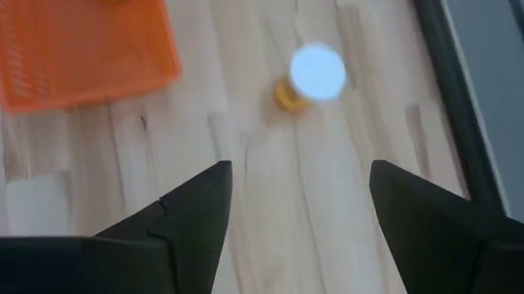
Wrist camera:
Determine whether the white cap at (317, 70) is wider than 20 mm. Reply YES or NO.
YES.
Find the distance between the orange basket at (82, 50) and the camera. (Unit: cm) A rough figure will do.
27 cm.
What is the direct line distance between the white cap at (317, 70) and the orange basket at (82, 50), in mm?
195 mm.
